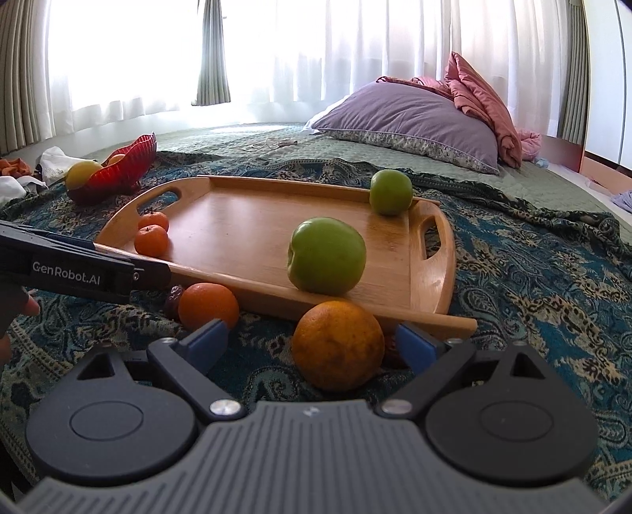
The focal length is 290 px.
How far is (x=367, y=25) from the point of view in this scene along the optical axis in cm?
124.2

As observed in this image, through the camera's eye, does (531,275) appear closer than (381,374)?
No

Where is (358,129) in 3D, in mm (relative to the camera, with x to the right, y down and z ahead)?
(158, -416, 942)

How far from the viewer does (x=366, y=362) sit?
14.1 centimetres

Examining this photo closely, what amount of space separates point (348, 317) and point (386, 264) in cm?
12.1

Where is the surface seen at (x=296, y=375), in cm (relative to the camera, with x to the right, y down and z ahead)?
(-0.9, 7.2, 16.1)

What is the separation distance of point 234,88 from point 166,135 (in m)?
0.533

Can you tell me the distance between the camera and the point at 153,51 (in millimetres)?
1156

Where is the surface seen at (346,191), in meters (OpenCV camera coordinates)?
(0.047, -0.082, 0.395)

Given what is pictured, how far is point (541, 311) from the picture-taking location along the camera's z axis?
199mm

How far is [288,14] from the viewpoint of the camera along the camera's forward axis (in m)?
1.319

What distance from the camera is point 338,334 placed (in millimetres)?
143

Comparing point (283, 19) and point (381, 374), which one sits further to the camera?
point (283, 19)

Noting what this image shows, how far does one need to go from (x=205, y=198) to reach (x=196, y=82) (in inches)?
58.84

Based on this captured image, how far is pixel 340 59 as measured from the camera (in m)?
1.414

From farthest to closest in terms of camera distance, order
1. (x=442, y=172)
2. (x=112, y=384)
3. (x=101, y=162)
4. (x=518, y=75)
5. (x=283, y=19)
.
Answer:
(x=283, y=19)
(x=518, y=75)
(x=101, y=162)
(x=442, y=172)
(x=112, y=384)

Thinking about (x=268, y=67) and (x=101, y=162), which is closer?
(x=101, y=162)

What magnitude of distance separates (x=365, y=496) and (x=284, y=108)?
6.133ft

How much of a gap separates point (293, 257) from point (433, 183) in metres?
0.384

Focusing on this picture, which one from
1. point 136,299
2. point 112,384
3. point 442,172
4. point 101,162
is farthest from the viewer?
point 101,162

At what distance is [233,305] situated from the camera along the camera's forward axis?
18.1 cm

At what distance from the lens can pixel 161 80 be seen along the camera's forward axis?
1.265 meters

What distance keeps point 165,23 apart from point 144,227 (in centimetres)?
170.7
